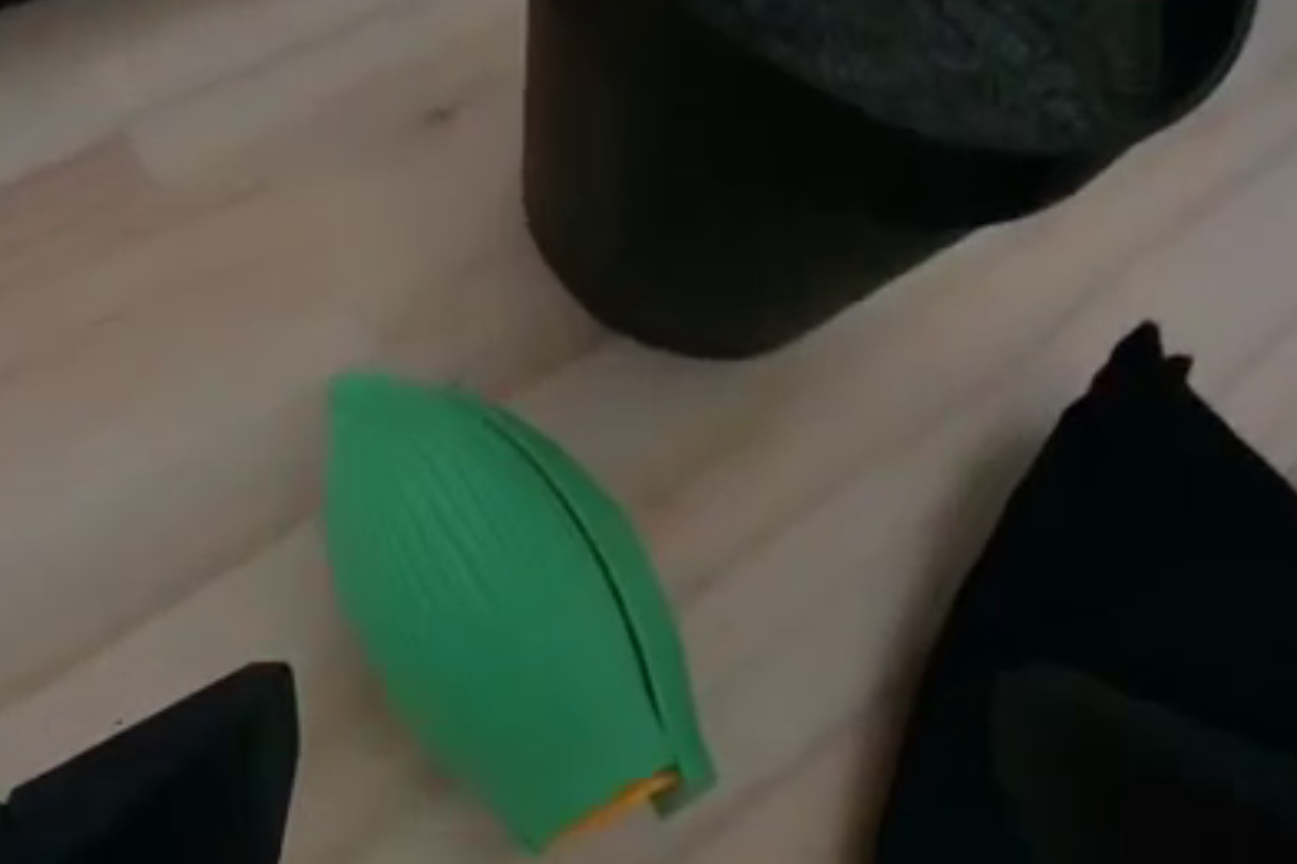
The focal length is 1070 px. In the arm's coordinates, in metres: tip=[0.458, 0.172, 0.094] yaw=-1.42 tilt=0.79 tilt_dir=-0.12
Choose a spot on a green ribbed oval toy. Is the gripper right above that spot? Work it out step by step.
Green ribbed oval toy: at (504, 607)
Spot straight below the gripper: (517, 814)
Error right in the picture ≈ -0.005 m
Error up in the picture ≈ 0.030 m
Picture right, in the arm's axes = (cos(yaw), sin(yaw)) = (cos(-1.42), sin(-1.42)) = (0.150, -0.989)
Picture up, in the arm's axes = (-sin(yaw), cos(yaw)) = (0.989, 0.150)
Move = error right · picture right + error up · picture up = -0.005 · (0.150, -0.989) + 0.030 · (0.989, 0.150) = (0.029, 0.009) m
New position = tip + move = (0.458, 0.172) + (0.029, 0.009) = (0.487, 0.181) m
Distance to move = √(0.029² + 0.009²) = 0.030 m
Lined up (within 0.02 m)? 0.030 ≥ 0.02, so no
